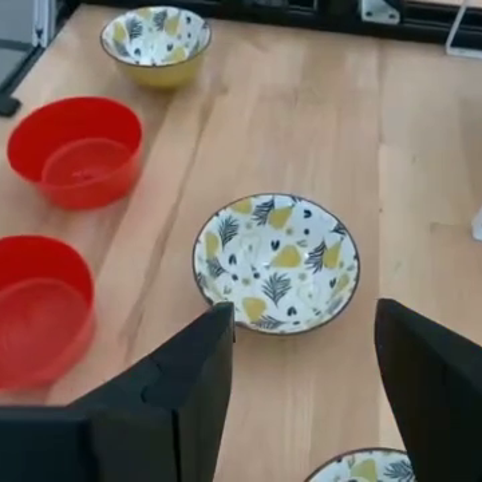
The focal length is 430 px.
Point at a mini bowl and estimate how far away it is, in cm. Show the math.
Position in the image: (157, 38)
Opposite edges: (103, 47), (206, 47)
Size in the image = 206 - 103 = 103 px
Actual size ≈ 11.5 cm
Depth = focal length * actual size / size in the image = 430 * 11.5 / 103 = 48.0 cm
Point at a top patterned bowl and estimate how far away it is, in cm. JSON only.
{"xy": [276, 253], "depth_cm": 36.6}
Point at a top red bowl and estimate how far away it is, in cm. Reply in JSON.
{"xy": [74, 145], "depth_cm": 44.8}
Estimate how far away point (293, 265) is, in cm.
36.2
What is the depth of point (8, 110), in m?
0.476
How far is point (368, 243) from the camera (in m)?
0.394
